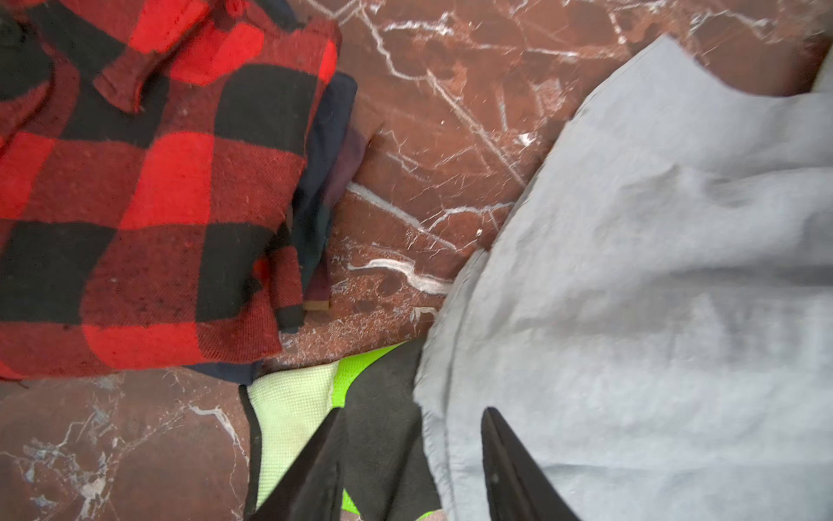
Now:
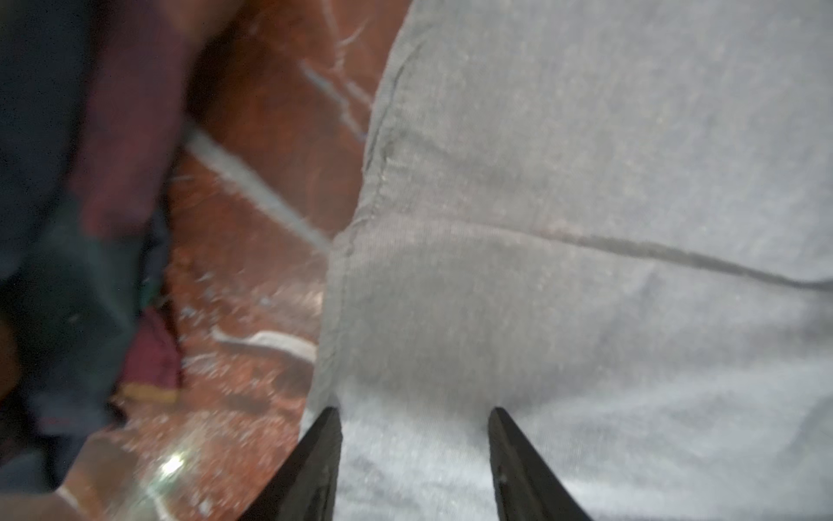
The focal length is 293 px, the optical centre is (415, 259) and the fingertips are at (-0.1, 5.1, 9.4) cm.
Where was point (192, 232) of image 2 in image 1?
[341, 219]
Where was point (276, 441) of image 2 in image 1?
[380, 327]
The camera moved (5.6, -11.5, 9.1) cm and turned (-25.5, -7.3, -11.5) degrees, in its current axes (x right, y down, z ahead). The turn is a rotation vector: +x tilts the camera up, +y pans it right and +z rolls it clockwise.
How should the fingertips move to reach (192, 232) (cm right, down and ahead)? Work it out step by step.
Match in image 1: (341, 219)
Lens distortion: small
Corrected for the turn = (341, 219) rotated by (25.5, 7.3, 11.5) degrees = (395, 57)
Parallax in x = 395 - 192 = 203 px
Pixels from centre = 395 - 415 = -20 px
Depth = (focal length · move right - pixels from centre · move ahead) / parallax = (293 · 5.6 - (-20) · 9.1) / 203 = (1640.8 - (-182)) / 203 = 1822.8 / 203 = 9.0 cm
Right of the camera = (x - centre x) · depth / focal length = (192 - 415) · 9.0 / 293 = -6.8 cm
Down from the camera = (y - centre y) · depth / focal length = (232 - 259) · 9.0 / 293 = -0.8 cm
From the fingertips = (right, down, depth) - fingertips = (-6.8, -0.8, 9.0) - (-0.1, 5.1, 9.4) = (-6.7, -5.9, -0.4) cm
Would the fingertips close on that exact spot? no
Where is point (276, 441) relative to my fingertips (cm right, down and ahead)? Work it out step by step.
Match in image 1: (380, 327)
Lens distortion: small
Corrected for the turn = (380, 327) rotated by (25.5, 7.3, 11.5) degrees = (418, 191)
Parallax in y = 191 - 441 = -250 px
Pixels from centre = 191 - 259 = -68 px
Depth = (focal length · move down - pixels from centre · move ahead) / parallax = (293 · (-11.5) - (-68) · 9.1) / (-250) = (-3369.5 - (-618.8)) / (-250) = -2750.7 / (-250) = 11.0 cm
Right of the camera ≈ -5.2 cm
Down from the camera ≈ 6.4 cm
From the fingertips = (right, down, depth) - fingertips = (-5.2, 6.4, 11.0) - (-0.1, 5.1, 9.4) = (-5.1, 1.3, 1.6) cm
Would the fingertips close on that exact spot? no
